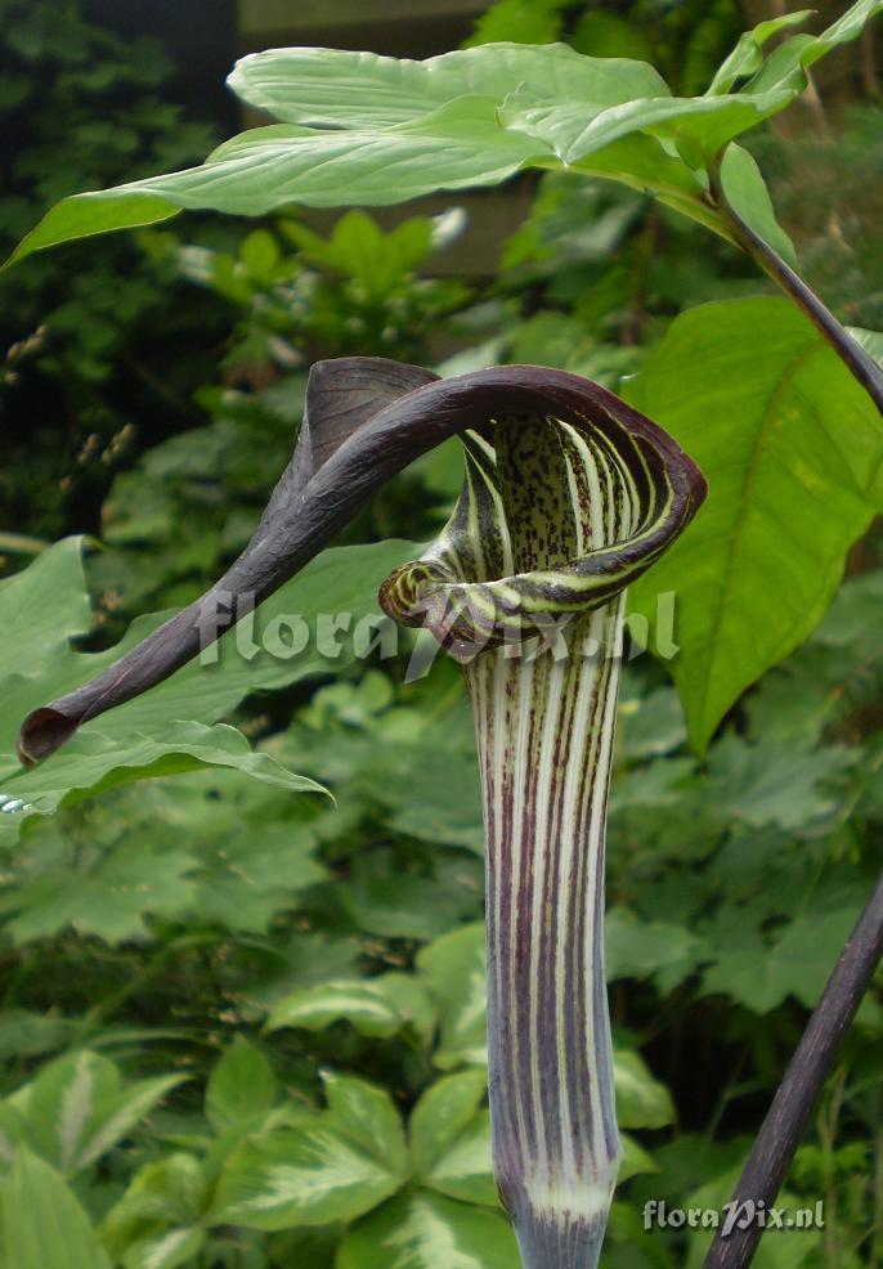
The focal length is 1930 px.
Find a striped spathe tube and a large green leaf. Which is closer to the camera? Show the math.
Striped spathe tube: at (527, 705), depth: about 34.4 cm
Large green leaf: at (309, 170), depth: about 29.9 cm
Depths: 29.9 < 34.4
Answer: large green leaf
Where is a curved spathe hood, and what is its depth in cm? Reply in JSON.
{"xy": [344, 481], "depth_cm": 29.0}
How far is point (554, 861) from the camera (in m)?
0.336
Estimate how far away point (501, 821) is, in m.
0.339
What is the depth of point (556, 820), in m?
0.338
